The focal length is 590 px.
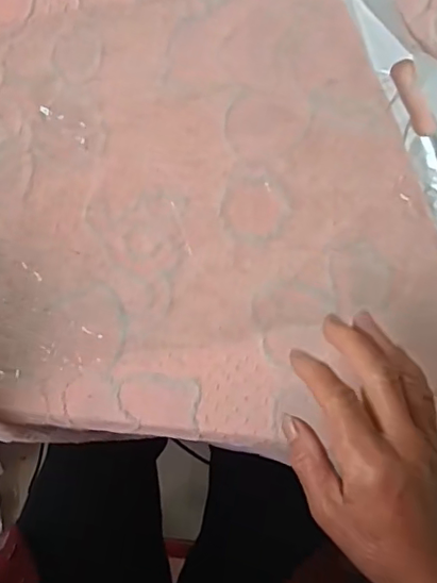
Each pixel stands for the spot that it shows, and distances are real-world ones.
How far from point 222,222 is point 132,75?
0.484 ft

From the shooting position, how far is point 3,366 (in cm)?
38.0

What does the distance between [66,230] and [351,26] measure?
0.289 m

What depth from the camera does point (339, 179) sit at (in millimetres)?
468

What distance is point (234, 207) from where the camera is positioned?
0.451 meters

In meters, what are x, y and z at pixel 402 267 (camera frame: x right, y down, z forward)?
(0.132, -0.017, 0.450)

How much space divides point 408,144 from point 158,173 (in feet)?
0.634

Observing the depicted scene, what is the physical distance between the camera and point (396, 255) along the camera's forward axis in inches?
17.84

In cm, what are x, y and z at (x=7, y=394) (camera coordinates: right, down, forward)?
(-14.1, 6.9, 37.9)

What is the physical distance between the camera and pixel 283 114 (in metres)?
0.482

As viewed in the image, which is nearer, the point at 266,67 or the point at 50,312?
the point at 50,312

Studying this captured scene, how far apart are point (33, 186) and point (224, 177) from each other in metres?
0.146

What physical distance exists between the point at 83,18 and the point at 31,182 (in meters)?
0.158

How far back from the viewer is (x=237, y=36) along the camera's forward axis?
1.641ft

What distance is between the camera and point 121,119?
1.524ft

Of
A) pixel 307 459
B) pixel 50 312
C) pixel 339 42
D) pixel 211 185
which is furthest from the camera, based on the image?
pixel 339 42

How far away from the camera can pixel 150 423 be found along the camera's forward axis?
39.7 cm

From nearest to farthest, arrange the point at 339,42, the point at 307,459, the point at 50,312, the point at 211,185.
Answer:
the point at 307,459 → the point at 50,312 → the point at 211,185 → the point at 339,42

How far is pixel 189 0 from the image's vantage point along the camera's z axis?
0.506 meters

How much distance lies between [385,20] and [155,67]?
0.639ft

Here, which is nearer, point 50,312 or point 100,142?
point 50,312

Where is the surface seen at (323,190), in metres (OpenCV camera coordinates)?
(0.078, -0.076, 0.464)

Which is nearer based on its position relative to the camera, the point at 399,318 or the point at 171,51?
the point at 399,318
